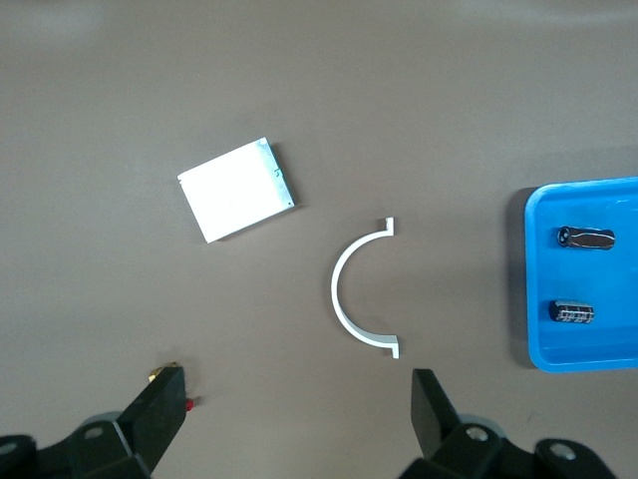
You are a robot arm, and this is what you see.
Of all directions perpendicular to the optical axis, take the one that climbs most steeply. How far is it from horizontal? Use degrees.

approx. 5 degrees

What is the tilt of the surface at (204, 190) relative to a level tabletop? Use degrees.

approx. 1 degree

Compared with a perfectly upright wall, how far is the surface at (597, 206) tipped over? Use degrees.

approx. 88 degrees

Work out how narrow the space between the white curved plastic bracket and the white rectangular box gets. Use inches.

approx. 3.7 in

